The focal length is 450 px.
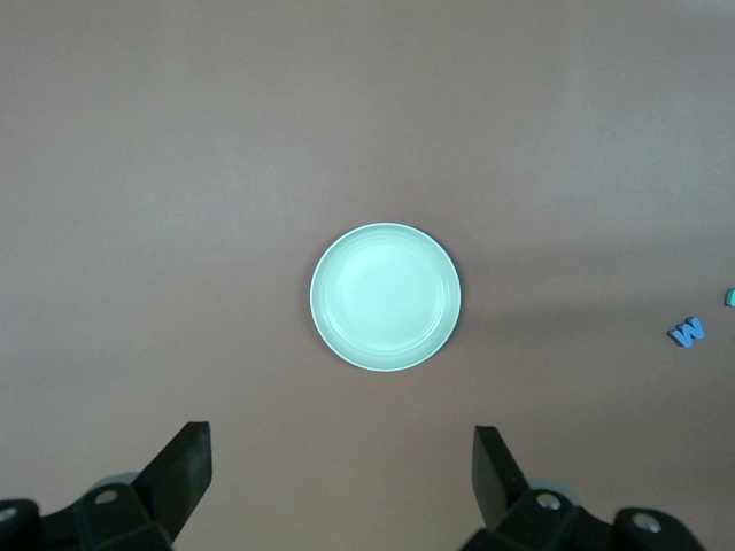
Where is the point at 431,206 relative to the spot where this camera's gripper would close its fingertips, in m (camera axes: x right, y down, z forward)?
(0.091, -0.163, 0.437)

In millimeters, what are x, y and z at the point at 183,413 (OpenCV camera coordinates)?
(-272, 193, 641)

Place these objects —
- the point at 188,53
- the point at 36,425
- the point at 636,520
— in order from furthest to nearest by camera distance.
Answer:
the point at 36,425 → the point at 188,53 → the point at 636,520

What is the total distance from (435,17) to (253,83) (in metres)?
0.253

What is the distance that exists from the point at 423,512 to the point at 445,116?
0.564 m

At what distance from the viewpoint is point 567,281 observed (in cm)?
61.0

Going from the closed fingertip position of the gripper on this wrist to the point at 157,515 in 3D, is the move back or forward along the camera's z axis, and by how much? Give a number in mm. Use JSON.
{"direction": "back", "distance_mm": 49}

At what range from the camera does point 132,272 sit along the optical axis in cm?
61.8

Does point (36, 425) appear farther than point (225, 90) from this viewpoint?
Yes

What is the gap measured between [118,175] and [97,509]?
0.609 meters

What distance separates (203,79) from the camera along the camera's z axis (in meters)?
0.587

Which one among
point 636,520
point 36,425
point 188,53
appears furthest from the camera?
point 36,425

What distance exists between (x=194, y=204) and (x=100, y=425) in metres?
0.353

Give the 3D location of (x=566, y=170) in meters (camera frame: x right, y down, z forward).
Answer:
(0.262, -0.147, 0.593)

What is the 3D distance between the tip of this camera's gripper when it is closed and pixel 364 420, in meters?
0.494

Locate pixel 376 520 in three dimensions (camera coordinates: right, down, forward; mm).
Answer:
(7, 356, 656)

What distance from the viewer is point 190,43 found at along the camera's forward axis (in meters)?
0.581

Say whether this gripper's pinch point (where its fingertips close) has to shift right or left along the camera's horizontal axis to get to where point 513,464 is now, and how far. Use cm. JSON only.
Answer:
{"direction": "right", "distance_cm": 5.0}

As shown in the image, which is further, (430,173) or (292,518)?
(292,518)

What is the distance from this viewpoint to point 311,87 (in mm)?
586

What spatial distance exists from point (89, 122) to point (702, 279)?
86.3 cm

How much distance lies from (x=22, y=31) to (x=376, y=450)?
74.1 cm

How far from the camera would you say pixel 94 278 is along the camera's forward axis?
0.619 m

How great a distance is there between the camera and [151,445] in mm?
647

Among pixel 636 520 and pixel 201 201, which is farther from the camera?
pixel 201 201

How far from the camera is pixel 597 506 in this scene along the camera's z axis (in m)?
0.649

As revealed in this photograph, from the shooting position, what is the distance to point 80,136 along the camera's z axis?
23.50 inches
